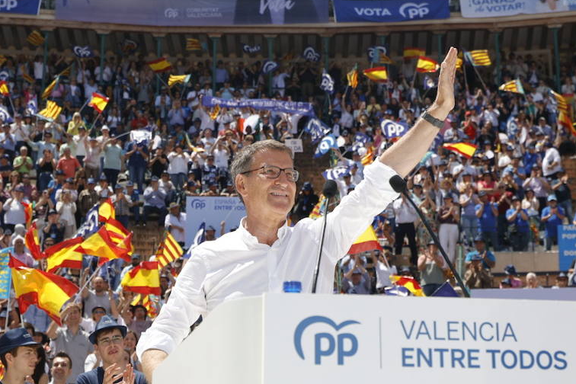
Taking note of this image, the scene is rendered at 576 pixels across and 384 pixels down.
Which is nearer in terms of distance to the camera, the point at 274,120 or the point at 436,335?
the point at 436,335

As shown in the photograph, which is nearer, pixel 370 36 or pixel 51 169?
pixel 51 169

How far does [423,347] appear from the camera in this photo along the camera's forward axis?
260 centimetres

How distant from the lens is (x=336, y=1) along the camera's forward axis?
30530mm

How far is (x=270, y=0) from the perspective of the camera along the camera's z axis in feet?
101

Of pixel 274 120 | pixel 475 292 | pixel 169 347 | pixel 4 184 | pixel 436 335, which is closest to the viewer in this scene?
pixel 436 335

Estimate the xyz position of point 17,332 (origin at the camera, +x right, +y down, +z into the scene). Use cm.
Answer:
(-184, 96, 697)

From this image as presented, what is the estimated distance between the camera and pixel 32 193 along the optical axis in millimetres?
19252

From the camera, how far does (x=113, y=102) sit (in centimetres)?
2735

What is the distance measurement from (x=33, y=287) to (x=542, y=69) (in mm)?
22500

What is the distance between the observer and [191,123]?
1031 inches

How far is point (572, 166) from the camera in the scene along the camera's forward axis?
23539 mm

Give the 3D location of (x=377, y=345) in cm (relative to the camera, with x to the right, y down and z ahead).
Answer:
(22, 38, 256)

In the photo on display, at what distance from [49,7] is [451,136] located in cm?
1433

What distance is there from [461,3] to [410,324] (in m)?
28.5

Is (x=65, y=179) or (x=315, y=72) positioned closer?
(x=65, y=179)

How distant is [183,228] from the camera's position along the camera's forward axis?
1812cm

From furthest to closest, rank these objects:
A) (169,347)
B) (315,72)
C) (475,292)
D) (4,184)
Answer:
(315,72), (4,184), (475,292), (169,347)

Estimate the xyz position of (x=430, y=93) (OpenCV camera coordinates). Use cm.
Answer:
(390, -269, 2810)

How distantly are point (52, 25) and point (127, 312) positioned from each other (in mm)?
19606

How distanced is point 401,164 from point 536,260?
611 inches

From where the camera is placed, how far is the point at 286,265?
3647 mm

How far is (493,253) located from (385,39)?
15.6 metres
